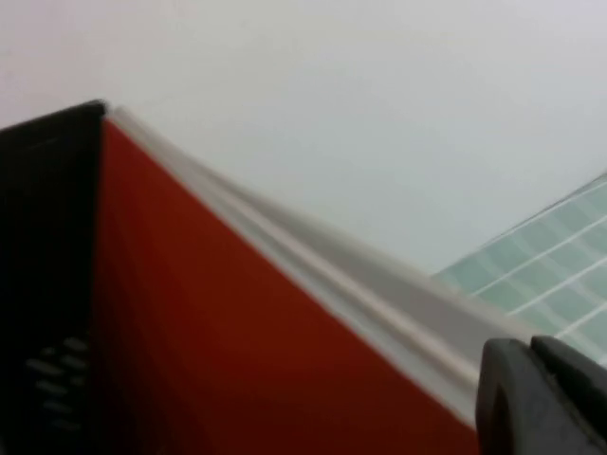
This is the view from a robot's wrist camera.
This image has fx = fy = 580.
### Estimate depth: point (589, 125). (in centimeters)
55.8

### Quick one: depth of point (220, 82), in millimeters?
297

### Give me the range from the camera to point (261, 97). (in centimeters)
31.7

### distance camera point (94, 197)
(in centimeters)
28.4

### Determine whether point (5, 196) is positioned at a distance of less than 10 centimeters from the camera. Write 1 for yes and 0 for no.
0

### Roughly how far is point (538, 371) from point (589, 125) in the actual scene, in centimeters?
53.1

